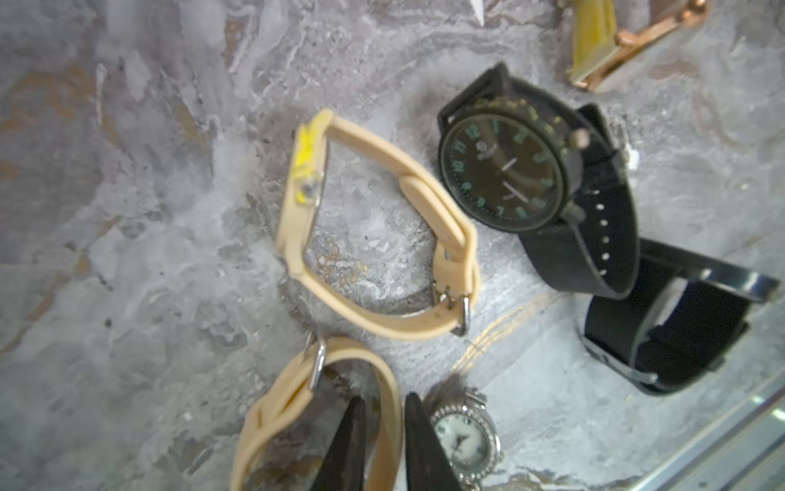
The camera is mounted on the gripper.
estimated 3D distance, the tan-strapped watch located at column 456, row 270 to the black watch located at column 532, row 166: 0.03 m
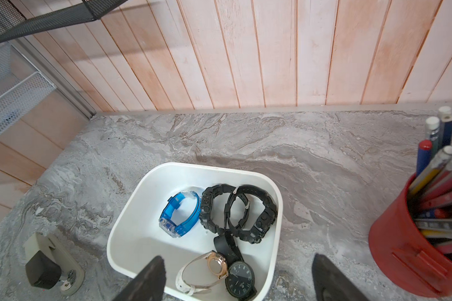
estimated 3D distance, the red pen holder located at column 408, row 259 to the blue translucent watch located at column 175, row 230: 0.29 m
